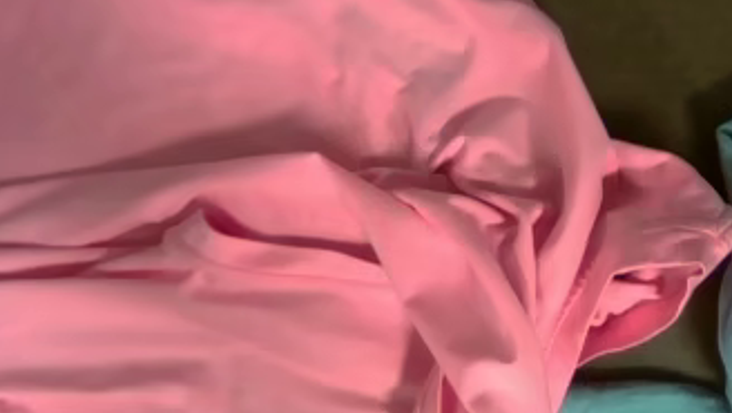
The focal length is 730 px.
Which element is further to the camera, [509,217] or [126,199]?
[126,199]

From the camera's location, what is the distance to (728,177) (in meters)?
0.30

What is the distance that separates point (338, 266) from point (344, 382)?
60mm

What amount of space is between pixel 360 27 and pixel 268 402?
18.9cm

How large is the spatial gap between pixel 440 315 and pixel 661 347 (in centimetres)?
12.5

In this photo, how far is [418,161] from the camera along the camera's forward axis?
1.105 ft

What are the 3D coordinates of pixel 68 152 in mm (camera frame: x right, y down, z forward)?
(-150, -27, 392)

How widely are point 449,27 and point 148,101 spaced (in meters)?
0.16

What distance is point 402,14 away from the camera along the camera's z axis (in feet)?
1.13

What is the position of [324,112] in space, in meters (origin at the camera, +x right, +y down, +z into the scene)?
(-0.019, -0.045, 0.362)

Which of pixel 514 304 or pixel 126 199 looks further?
pixel 126 199

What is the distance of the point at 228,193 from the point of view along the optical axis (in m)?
0.36

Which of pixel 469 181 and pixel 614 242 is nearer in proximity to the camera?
pixel 614 242

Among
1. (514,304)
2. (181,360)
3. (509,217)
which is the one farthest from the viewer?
(181,360)

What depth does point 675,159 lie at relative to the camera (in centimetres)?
30.1

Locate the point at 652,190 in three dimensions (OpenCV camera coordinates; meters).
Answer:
(0.125, -0.007, 0.303)

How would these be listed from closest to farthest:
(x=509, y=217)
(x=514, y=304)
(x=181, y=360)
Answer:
1. (x=514, y=304)
2. (x=509, y=217)
3. (x=181, y=360)

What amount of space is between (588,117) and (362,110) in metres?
0.11

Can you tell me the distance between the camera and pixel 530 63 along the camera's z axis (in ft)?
1.05

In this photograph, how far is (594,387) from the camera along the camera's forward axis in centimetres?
34.2

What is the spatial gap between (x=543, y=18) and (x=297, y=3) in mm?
120

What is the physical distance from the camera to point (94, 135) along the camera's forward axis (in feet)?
1.28

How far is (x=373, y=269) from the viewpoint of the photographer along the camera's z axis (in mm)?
340
